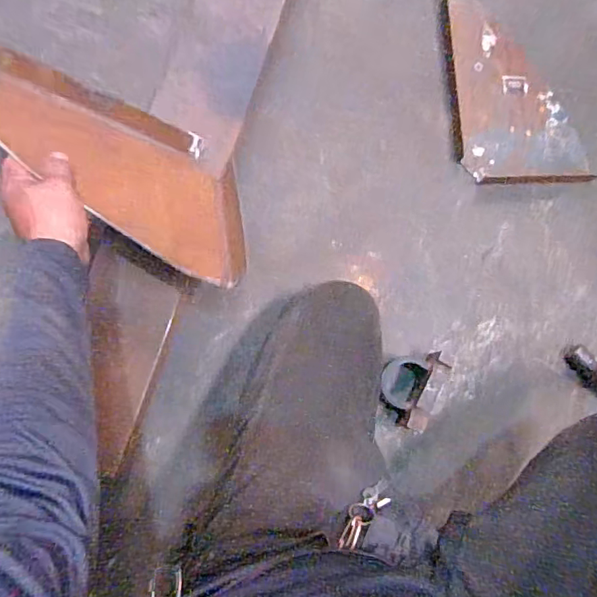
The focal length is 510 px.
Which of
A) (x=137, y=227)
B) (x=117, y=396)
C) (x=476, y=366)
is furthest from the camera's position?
(x=476, y=366)

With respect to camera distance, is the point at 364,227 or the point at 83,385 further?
the point at 364,227

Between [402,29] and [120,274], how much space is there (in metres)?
0.632

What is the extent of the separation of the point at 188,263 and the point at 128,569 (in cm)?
42.7

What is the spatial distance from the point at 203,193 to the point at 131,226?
0.417ft

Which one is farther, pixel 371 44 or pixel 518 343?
pixel 371 44

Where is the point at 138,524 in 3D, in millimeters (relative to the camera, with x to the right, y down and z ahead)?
(-224, 319, 713)

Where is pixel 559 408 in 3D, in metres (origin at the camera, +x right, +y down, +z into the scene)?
(0.440, 0.185, 0.805)

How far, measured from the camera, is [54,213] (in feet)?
1.748

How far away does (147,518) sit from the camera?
720 millimetres

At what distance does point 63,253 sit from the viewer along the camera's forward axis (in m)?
0.517

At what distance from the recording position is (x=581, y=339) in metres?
0.813

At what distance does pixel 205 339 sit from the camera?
31.44 inches

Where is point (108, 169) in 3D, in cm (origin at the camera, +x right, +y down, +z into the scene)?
(-21.8, -14.6, 64.0)

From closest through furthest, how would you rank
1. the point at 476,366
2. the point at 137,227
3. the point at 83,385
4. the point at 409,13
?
1. the point at 83,385
2. the point at 137,227
3. the point at 476,366
4. the point at 409,13

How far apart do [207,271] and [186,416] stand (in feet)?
0.885

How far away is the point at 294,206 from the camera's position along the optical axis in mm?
842

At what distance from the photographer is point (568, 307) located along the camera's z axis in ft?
2.742

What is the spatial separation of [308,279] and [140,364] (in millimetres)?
286

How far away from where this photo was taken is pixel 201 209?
67.9cm

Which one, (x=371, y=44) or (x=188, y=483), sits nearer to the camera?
(x=188, y=483)

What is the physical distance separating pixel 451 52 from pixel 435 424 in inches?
24.39

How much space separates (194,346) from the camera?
0.795 meters
